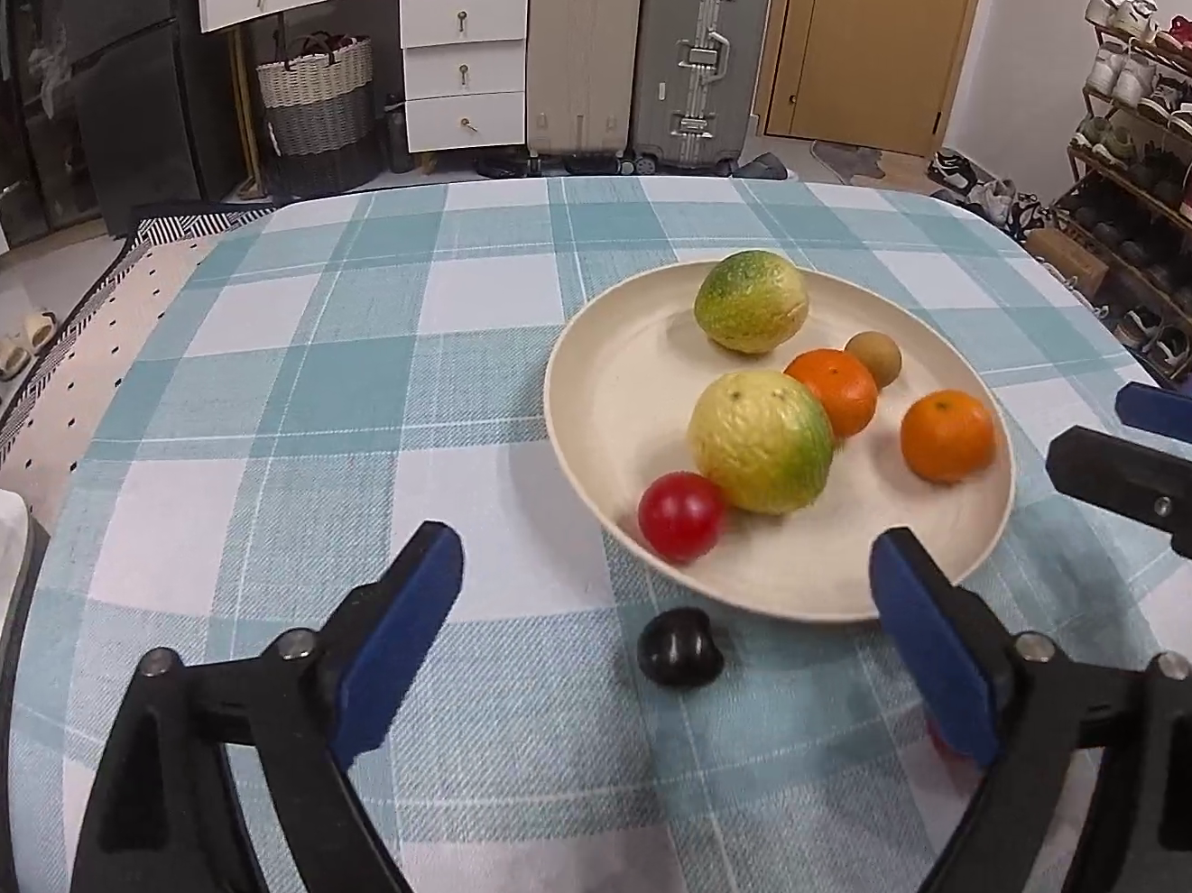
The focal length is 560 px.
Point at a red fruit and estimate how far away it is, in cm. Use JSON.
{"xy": [681, 517], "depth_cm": 17.5}
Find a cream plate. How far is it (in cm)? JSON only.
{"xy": [609, 389], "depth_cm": 25.0}
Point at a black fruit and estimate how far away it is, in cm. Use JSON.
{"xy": [681, 646], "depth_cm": 15.3}
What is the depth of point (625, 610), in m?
0.18
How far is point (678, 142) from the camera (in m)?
1.57
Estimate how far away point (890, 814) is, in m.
0.13
